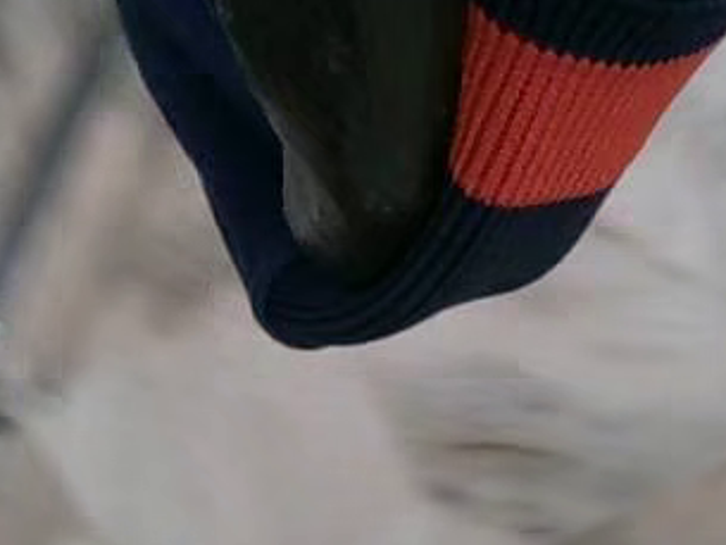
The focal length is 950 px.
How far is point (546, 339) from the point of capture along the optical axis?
804 mm

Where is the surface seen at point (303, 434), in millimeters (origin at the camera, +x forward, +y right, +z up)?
(821, -52, -141)

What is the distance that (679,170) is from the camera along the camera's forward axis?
751 mm

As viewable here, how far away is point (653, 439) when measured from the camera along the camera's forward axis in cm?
83.7

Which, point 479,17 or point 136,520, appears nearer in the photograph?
point 479,17

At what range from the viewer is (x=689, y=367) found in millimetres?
816

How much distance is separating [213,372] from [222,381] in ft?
0.04

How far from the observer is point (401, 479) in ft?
2.75

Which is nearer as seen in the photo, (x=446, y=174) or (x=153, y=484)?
(x=446, y=174)

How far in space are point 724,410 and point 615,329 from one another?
133 mm

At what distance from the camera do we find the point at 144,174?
729 mm

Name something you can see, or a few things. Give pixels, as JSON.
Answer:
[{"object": "red band", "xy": [570, 105]}]

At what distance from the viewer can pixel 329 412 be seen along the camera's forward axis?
0.82 metres

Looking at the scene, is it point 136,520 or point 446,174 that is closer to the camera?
point 446,174

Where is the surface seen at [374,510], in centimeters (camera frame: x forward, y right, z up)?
(84.9, 1.1, -21.6)

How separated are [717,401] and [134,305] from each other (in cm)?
50.9

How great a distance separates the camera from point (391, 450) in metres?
0.83

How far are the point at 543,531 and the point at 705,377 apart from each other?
0.20 m
